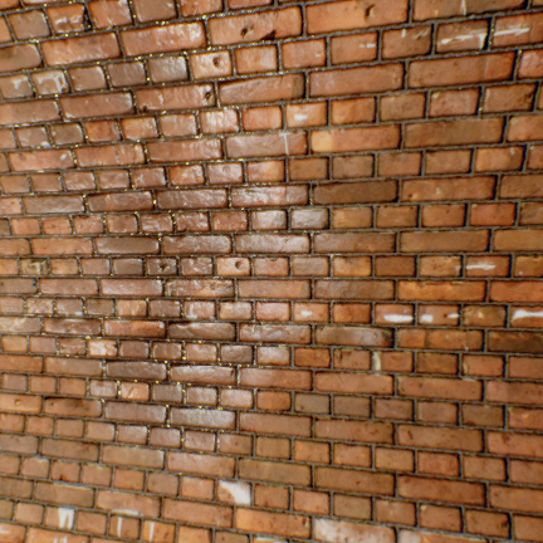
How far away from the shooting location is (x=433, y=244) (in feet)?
4.87

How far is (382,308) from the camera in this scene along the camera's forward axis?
1565mm

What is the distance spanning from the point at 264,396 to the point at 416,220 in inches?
36.0

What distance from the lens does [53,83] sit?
146cm

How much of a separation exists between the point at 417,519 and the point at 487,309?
0.82m

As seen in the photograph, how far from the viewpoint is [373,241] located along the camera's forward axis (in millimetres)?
1515

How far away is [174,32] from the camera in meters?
1.30

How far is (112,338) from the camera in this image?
1.78 meters

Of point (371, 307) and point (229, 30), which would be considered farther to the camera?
point (371, 307)

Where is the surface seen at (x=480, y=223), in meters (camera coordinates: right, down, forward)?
(0.73, -0.17, 1.43)

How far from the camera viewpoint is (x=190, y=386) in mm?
1729

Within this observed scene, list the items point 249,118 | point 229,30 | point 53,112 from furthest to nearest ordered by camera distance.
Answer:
point 53,112 → point 249,118 → point 229,30

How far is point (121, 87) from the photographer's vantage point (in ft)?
4.69

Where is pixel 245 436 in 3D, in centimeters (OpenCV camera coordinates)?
(-11, 68, 168)

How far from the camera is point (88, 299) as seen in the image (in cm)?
178

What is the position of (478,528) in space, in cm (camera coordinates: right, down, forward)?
(74, 92, 149)

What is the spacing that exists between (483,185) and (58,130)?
1589 millimetres

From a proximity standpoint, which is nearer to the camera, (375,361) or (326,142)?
(326,142)

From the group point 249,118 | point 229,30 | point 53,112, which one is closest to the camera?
point 229,30

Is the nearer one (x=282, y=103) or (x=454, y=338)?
(x=282, y=103)

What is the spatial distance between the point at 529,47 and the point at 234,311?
4.31 ft

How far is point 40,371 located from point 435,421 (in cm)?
173

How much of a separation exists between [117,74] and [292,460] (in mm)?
1612
